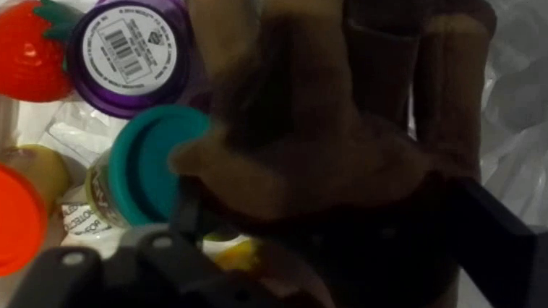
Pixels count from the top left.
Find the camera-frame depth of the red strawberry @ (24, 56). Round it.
around 21 centimeters
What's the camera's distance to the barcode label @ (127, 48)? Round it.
around 20 centimeters
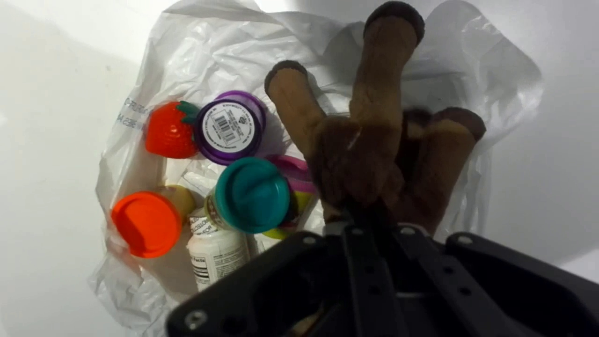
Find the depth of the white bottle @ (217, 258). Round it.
around 27 centimeters
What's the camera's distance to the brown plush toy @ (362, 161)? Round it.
around 15 centimeters
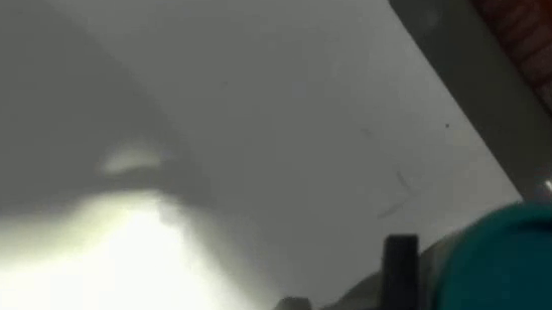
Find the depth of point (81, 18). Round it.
around 22 centimeters
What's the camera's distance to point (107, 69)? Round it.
around 22 centimeters
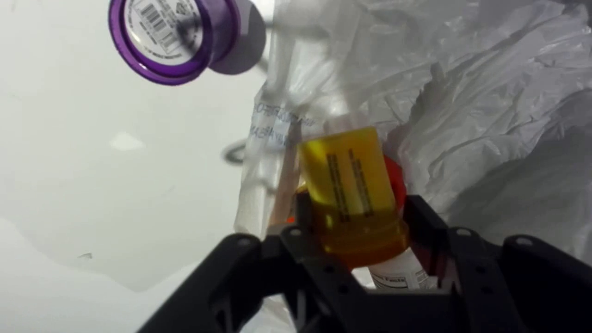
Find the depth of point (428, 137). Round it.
around 22 centimeters
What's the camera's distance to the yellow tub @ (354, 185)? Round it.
around 15 centimeters
